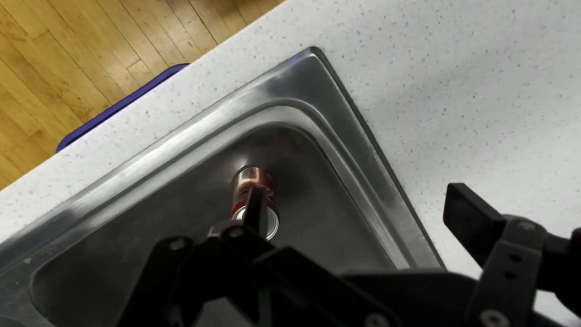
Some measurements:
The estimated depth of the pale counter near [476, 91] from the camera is 32.9 centimeters.
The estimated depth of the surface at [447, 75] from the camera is 32.0 centimeters.
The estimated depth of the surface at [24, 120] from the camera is 109.1 centimeters.
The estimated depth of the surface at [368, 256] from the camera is 53.4 centimeters.
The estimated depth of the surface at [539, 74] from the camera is 33.0 centimeters.
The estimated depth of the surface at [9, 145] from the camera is 111.2 centimeters.
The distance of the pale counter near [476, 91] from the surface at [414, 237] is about 17.0 centimeters.
